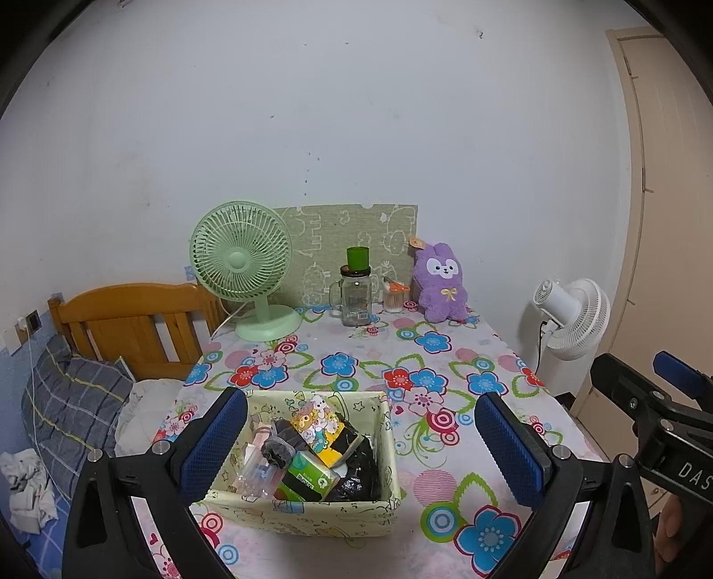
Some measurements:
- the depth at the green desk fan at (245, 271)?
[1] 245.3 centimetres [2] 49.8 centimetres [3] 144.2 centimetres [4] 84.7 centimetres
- [2] 49.8 centimetres
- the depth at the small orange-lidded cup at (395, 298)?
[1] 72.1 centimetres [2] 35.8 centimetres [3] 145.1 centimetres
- [1] 72.1 centimetres
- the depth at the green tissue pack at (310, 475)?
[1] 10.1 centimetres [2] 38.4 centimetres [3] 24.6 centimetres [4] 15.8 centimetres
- [3] 24.6 centimetres
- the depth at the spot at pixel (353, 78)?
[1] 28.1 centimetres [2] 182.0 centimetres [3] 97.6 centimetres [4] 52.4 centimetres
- [4] 52.4 centimetres
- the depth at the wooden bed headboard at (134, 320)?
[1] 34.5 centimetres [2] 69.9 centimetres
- [2] 69.9 centimetres
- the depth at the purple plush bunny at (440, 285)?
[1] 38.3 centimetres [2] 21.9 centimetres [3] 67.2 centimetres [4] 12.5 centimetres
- [3] 67.2 centimetres
